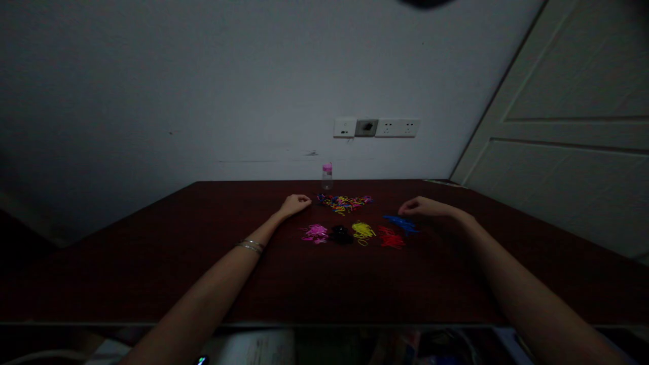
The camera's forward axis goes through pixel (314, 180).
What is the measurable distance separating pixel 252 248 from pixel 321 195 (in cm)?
33.0

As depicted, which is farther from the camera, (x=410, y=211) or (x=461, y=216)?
(x=410, y=211)

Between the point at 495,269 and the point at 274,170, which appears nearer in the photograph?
the point at 495,269

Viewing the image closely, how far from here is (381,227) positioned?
1.342ft

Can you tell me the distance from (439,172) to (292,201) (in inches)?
28.58

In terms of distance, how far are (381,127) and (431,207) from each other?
445 mm

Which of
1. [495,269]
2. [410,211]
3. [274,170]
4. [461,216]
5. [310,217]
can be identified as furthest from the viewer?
[274,170]

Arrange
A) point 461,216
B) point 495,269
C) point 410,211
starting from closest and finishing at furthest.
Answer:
point 495,269, point 461,216, point 410,211

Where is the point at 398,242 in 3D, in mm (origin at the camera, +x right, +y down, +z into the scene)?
(191, 185, 354)

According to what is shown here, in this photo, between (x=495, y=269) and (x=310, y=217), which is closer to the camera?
(x=495, y=269)

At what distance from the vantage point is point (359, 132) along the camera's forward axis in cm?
63.1

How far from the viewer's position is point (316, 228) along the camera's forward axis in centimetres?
40.3

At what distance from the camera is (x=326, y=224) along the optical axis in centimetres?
42.6

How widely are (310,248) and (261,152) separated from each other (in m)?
0.534

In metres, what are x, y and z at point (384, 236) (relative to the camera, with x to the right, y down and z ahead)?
(0.168, 0.178, 0.377)

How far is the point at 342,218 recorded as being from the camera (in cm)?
45.1

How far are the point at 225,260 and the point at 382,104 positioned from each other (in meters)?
0.756

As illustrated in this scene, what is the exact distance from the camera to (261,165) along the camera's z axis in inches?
27.26

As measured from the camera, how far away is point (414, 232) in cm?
38.9

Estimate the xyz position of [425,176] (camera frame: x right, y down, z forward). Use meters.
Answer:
(0.529, -0.026, 0.747)

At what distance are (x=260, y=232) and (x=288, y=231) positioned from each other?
77 millimetres

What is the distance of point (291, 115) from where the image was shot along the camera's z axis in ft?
2.086

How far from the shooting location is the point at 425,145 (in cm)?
66.7
